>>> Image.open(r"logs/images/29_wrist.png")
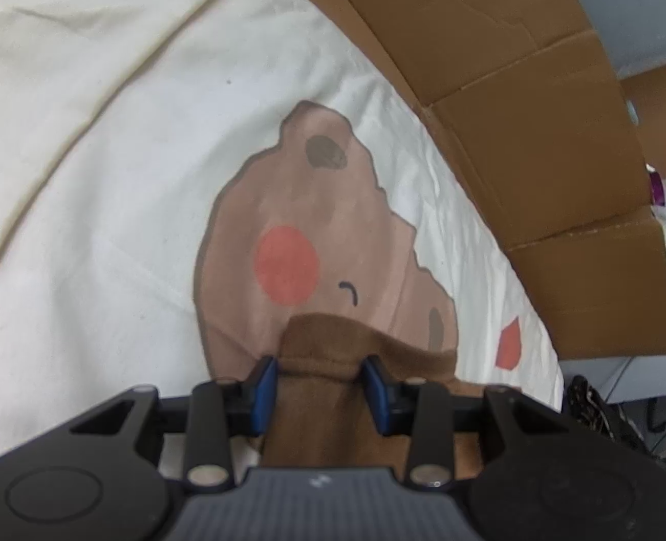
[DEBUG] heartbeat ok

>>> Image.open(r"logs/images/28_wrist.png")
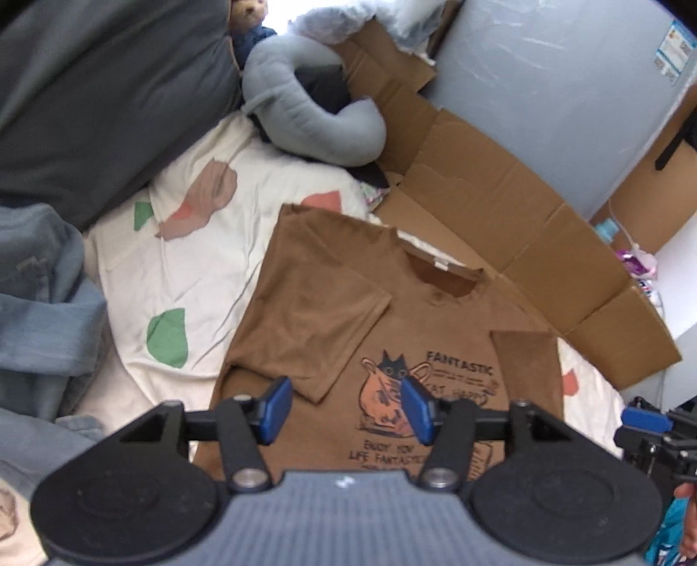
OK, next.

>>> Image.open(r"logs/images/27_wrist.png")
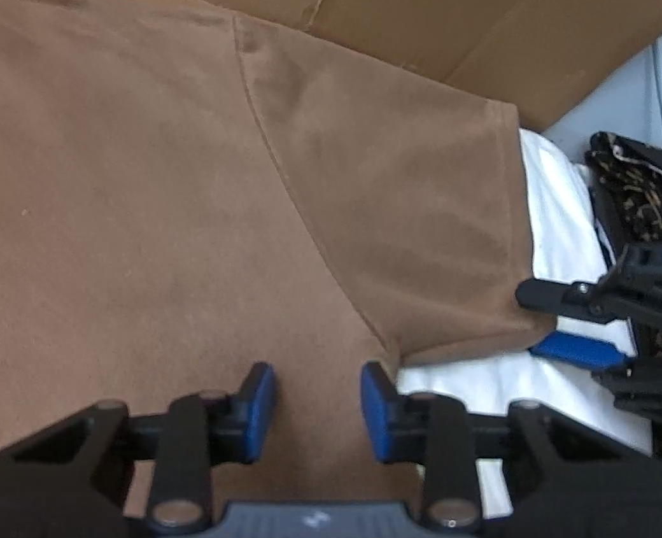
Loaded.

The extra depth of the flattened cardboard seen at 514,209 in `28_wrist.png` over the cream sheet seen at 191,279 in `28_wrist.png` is 186 mm.
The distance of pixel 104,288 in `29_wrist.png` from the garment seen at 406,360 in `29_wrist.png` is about 126 mm.
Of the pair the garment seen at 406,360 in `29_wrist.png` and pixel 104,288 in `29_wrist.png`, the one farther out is the garment seen at 406,360 in `29_wrist.png`.
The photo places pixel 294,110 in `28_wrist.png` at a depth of 388 mm.
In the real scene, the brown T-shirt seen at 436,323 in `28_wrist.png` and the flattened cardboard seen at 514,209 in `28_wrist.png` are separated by 297 mm, point to point.
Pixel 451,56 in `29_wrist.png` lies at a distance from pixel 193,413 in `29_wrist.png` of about 410 mm.
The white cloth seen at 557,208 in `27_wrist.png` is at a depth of 288 mm.
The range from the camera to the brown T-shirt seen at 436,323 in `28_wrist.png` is 449 mm.
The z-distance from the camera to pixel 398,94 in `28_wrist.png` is 516 mm.
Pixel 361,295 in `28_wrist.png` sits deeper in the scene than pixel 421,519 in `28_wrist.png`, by 374 mm.
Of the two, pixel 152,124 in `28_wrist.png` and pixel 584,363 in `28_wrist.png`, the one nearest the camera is pixel 152,124 in `28_wrist.png`.
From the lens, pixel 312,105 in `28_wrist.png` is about 402 mm away.
